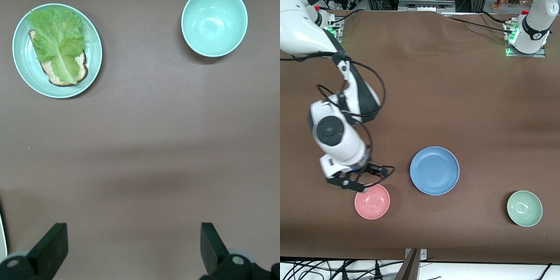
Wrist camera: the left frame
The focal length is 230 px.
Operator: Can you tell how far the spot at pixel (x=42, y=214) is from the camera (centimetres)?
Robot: 60.3 cm
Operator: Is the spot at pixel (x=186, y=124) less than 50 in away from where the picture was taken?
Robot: yes
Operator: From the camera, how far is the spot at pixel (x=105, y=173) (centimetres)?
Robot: 57.4 cm
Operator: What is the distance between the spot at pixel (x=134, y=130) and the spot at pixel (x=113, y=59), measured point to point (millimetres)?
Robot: 174 mm
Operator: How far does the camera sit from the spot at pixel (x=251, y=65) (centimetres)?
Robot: 51.4 cm
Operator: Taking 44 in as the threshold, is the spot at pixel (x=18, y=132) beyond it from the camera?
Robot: no
